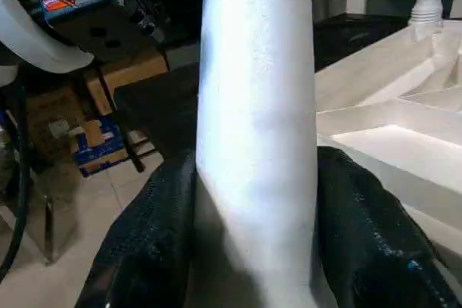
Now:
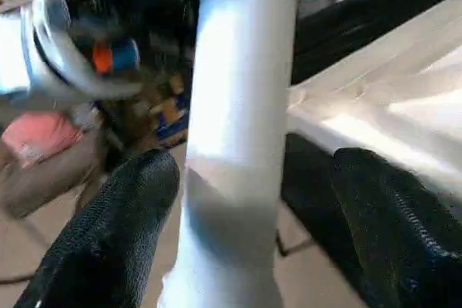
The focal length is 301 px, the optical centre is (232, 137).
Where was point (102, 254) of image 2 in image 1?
on the gripper
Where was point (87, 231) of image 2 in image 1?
on the gripper
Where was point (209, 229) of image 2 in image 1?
moved
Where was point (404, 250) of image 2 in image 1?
on the gripper
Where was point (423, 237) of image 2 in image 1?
on the gripper
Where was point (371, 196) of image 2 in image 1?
on the gripper
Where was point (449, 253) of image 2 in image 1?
on the gripper
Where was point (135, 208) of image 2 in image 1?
on the gripper
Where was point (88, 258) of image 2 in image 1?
on the gripper
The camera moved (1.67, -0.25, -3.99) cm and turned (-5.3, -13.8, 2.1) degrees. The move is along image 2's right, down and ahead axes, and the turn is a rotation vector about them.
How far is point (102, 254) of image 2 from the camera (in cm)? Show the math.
Same point in image 1: it moves with the camera, so can't triangulate
Depth ≈ 5.8 cm
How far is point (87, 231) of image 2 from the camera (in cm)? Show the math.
Same point in image 1: it moves with the camera, so can't triangulate
Depth ≈ 6.1 cm
